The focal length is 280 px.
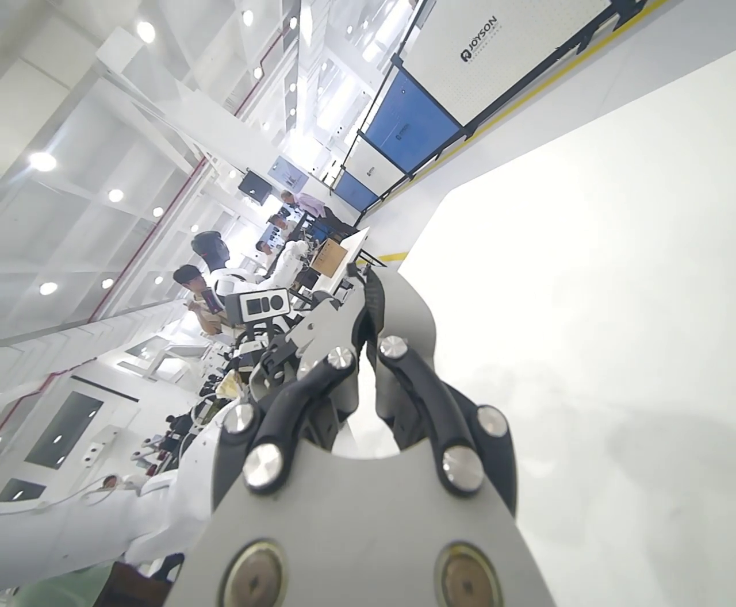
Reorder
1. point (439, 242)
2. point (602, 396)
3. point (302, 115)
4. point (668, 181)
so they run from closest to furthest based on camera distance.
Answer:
point (602, 396), point (668, 181), point (439, 242), point (302, 115)

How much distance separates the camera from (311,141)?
5.05 meters

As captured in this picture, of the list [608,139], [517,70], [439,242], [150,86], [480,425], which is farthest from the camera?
[150,86]

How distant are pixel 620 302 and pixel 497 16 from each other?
104.51 inches

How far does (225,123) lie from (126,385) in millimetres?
4436

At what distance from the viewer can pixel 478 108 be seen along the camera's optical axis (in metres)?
2.44

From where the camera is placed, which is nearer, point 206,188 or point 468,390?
point 468,390

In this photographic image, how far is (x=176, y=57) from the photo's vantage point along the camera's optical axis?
2.85 meters

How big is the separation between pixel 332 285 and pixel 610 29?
2.39 m

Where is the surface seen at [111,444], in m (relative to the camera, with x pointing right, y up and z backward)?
(-3.993, -2.366, -3.860)

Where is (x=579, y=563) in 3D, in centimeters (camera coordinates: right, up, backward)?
(12.4, -16.5, -15.3)

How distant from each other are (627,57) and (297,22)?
15.007ft

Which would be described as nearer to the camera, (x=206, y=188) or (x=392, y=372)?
(x=392, y=372)

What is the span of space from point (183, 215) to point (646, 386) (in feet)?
17.83

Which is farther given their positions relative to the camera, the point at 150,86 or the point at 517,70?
the point at 150,86

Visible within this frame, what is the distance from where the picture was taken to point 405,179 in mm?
3840

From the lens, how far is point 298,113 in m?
4.83

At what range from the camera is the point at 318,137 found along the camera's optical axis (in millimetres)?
5008

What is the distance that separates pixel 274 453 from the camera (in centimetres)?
6.0

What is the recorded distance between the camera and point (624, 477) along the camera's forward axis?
0.16 m

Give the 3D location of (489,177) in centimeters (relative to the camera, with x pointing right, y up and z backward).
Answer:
(24.7, 23.7, -54.7)

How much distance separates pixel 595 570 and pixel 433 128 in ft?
11.05

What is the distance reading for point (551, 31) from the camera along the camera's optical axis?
70.35 inches
